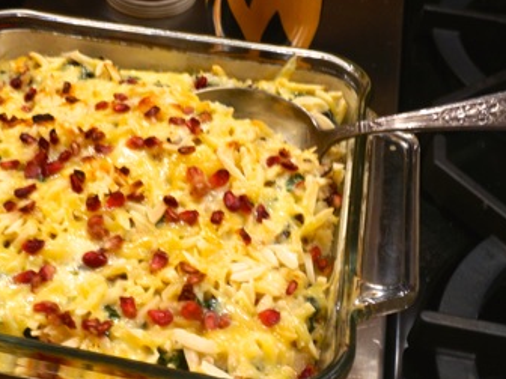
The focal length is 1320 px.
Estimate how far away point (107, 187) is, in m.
0.606
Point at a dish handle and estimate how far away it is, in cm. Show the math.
Pixel: (389, 227)
Opposite edges: (381, 315), (396, 134)
Apparent size = sqrt((396 - 381)^2 + (315 - 134)^2) = 182 px
Real size ≈ 8.0 cm
Distance from the camera = focal length * real size / apparent size = 1320 * 8.0 / 182 = 58.0 cm
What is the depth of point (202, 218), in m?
0.595
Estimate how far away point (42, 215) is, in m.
0.592
